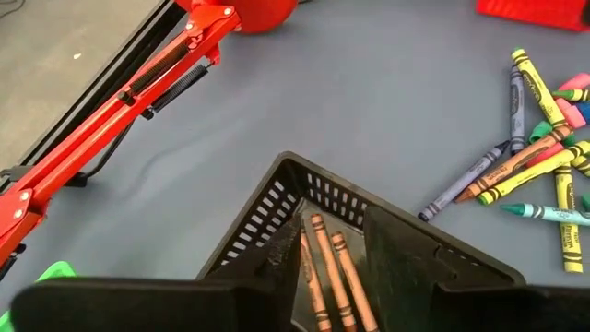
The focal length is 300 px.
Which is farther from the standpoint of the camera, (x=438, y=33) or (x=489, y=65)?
(x=438, y=33)

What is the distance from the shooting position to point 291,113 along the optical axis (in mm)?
275

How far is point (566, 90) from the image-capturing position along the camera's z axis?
0.23m

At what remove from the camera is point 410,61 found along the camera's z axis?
27.3 cm

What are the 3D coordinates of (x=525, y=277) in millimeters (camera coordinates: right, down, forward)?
(152, 72, 197)

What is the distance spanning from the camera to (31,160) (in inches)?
11.43

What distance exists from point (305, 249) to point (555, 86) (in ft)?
0.79

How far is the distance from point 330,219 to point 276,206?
4.5cm

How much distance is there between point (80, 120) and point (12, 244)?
0.442 ft

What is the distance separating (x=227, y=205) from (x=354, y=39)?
20.0 centimetres

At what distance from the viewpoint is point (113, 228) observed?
10.49 inches

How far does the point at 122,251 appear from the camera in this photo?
257 mm

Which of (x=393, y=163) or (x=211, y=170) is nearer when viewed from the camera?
(x=393, y=163)

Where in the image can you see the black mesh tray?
[268,217]

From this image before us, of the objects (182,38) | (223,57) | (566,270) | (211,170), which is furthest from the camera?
(223,57)

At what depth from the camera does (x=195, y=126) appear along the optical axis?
0.950ft

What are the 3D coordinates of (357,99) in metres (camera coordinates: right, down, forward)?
(0.053, -0.063, 0.269)

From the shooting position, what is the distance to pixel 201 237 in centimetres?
24.9
